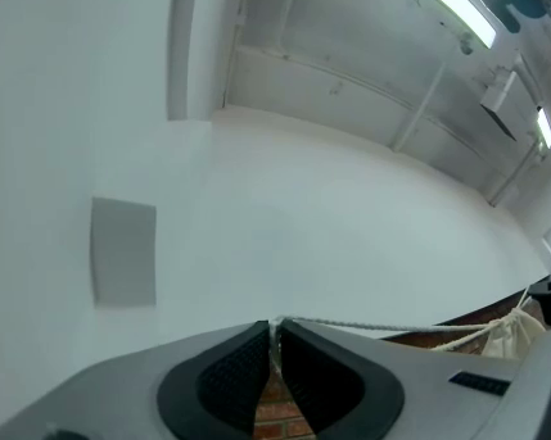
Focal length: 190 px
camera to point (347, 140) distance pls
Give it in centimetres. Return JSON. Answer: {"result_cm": 152.9}
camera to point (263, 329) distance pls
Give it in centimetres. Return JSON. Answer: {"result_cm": 9.4}
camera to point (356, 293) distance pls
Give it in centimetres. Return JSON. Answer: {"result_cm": 56.2}
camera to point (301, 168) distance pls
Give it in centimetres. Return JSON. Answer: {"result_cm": 98.1}
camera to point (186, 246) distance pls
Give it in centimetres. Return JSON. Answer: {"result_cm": 52.2}
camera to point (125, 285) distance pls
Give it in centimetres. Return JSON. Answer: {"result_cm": 32.7}
